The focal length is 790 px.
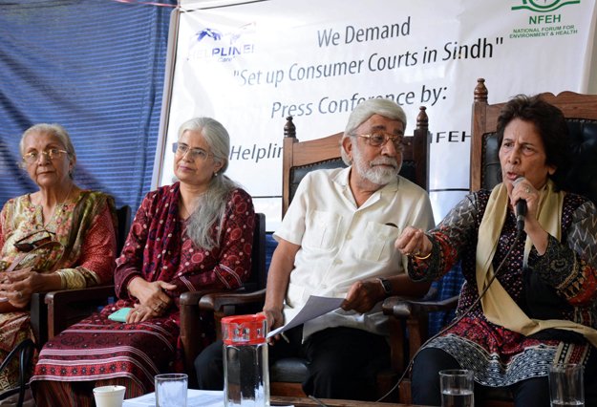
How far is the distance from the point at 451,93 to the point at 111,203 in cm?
151

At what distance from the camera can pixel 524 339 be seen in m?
2.24

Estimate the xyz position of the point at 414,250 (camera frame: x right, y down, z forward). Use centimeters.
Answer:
(33, 14, 228)

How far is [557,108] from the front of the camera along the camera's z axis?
2.41 m

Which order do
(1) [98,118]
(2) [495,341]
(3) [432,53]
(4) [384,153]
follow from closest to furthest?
(2) [495,341] → (4) [384,153] → (3) [432,53] → (1) [98,118]

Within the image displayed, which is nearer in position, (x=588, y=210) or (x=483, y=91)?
(x=588, y=210)

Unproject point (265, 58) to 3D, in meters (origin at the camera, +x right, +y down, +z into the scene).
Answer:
(-0.15, -0.66, 3.60)

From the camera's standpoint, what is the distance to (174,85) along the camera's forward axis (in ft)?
12.5

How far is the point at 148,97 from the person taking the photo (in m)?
4.00

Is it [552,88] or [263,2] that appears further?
[263,2]

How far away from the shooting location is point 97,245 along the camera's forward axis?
129 inches

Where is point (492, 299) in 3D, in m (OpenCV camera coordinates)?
(0.57, 0.28, 2.33)

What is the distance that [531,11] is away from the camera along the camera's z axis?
300 cm

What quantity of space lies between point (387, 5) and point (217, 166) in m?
1.00

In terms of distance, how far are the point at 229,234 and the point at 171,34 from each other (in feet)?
4.51

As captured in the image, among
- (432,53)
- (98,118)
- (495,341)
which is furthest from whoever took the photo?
(98,118)

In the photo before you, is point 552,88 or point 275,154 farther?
point 275,154

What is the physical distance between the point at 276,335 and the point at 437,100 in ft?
4.01

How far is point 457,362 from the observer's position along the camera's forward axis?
2.16 metres

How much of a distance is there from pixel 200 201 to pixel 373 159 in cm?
73

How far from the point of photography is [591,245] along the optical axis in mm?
2252

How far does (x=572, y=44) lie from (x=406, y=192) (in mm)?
886

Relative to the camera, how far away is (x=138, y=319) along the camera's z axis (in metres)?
2.83
